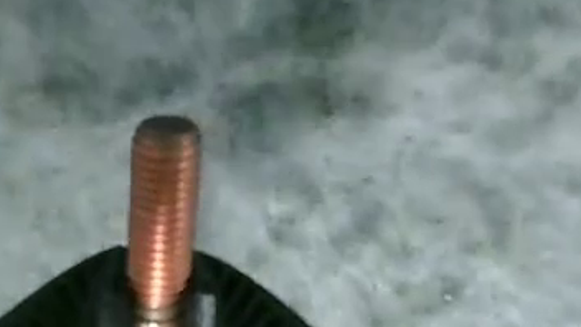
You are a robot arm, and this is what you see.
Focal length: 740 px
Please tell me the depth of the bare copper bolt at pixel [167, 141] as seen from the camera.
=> About 10.6 cm.
